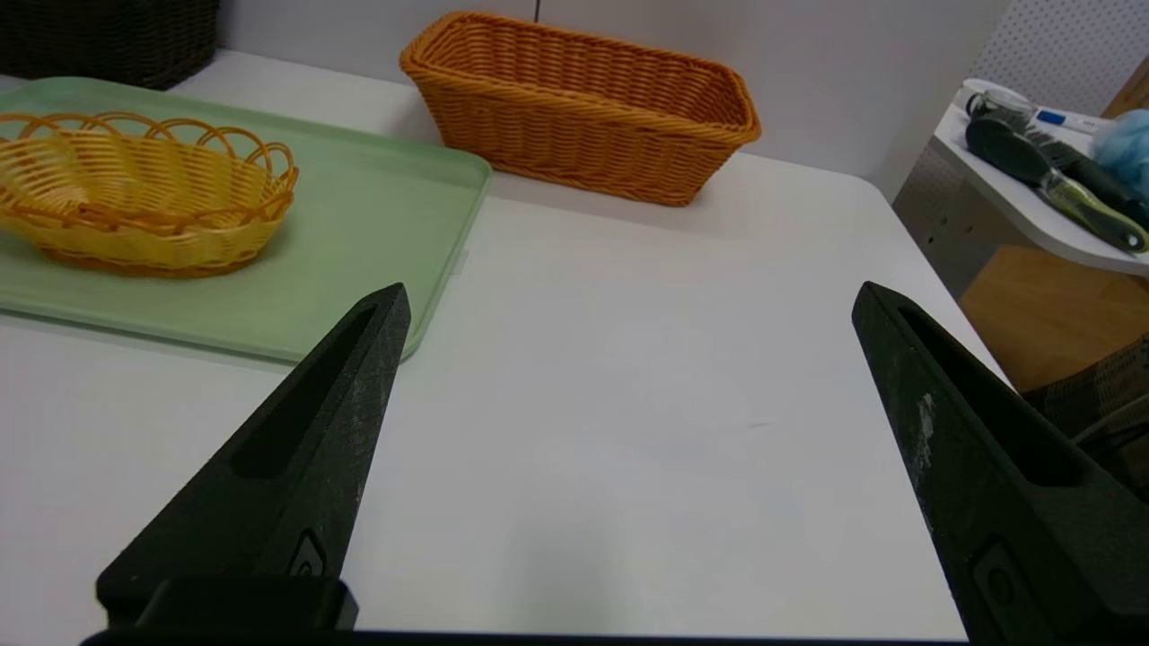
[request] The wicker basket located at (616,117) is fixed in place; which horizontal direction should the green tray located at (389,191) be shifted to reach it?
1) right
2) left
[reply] 1
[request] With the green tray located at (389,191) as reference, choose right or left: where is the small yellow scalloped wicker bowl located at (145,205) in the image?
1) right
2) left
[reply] 2
